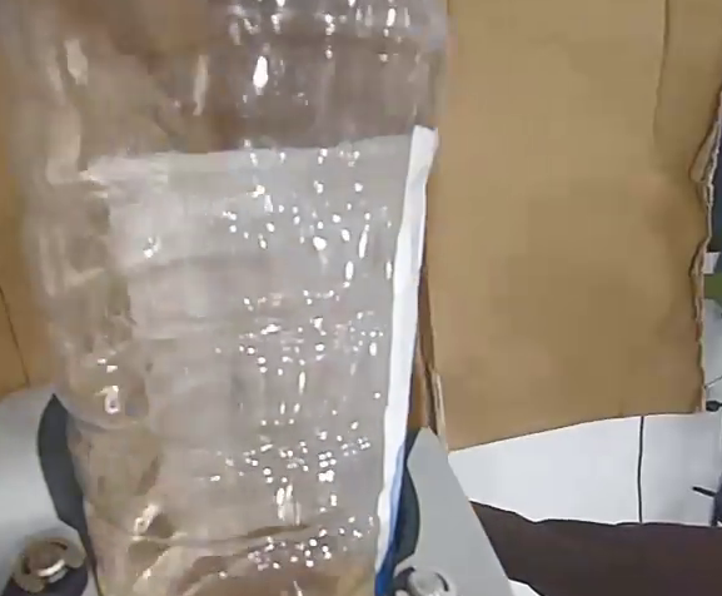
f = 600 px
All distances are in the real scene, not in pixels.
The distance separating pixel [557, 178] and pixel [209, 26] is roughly 22.0 cm.
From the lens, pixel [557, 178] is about 27.0 cm away.
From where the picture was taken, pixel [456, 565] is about 9.1 cm away.
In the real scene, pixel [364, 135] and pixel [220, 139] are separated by 1.9 cm, point to point.
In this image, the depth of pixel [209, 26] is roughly 7.2 cm.
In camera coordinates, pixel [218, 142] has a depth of 7.5 cm.
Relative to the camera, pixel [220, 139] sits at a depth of 7.5 cm.
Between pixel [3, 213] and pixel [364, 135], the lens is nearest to pixel [364, 135].
